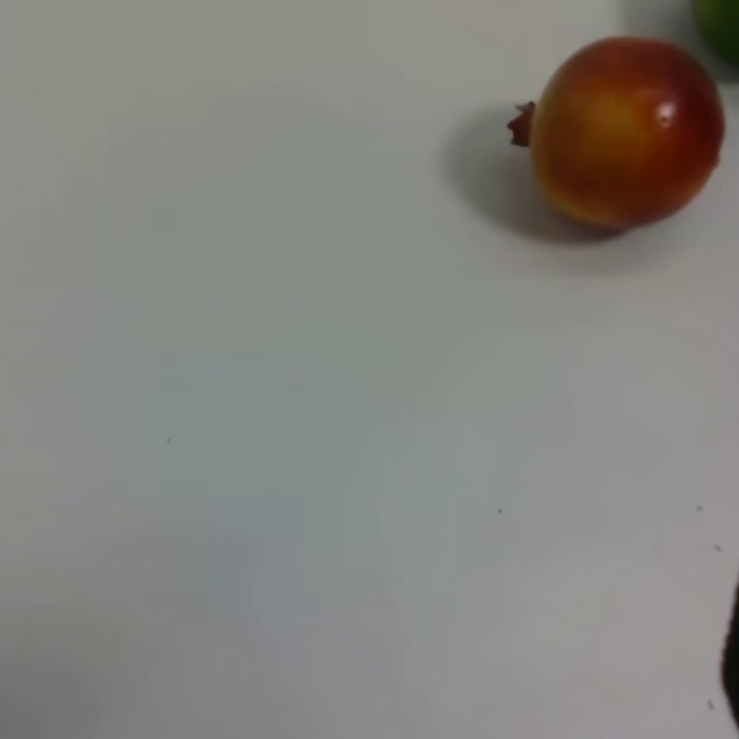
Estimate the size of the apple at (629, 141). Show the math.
Real size: about 8.1 cm
Edge pixels: (573, 56), (676, 211)
Size in the image = sqrt((676 - 573)^2 + (211 - 56)^2) = 186 px
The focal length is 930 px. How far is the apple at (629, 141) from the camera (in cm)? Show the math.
Distance from the camera = focal length * real size / size in the image = 930 * 8.1 / 186 = 40.5 cm
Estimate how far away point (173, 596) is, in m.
0.361
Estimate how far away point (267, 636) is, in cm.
35.1
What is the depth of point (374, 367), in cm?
41.3
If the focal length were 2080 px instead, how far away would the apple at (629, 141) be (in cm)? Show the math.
Distance from the camera = focal length * real size / size in the image = 2080 * 8.1 / 186 = 90.6 cm
